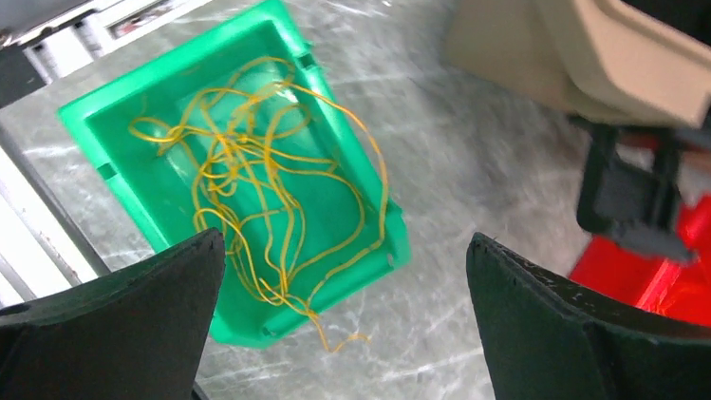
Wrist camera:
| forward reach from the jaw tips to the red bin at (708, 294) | 6.9cm |
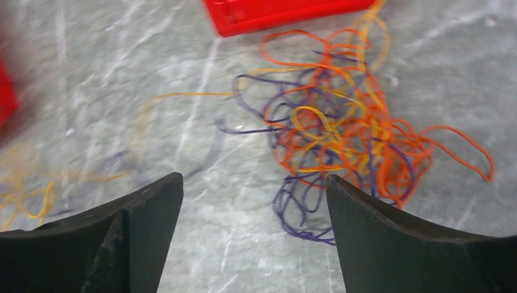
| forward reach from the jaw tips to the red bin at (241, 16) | 11.7cm |
